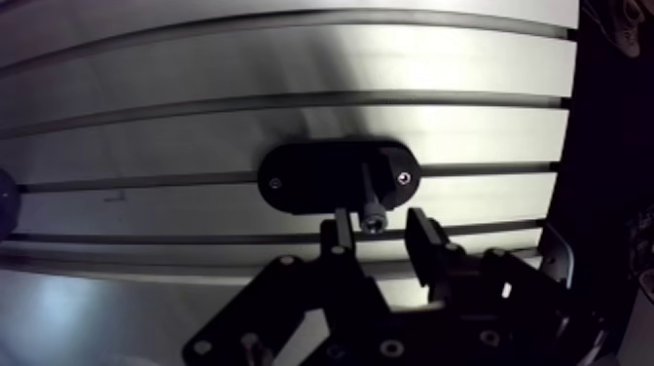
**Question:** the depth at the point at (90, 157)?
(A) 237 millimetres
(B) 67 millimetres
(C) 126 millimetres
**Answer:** A

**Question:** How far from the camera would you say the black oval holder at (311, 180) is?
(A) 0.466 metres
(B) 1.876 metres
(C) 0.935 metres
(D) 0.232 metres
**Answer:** D

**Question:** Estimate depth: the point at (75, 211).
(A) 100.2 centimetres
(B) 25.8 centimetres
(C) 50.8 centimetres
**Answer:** B

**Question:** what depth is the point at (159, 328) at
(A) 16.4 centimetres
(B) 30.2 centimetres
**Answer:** B

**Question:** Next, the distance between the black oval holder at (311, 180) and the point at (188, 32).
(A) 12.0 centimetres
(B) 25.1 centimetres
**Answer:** A

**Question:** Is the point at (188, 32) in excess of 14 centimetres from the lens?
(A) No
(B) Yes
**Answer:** B

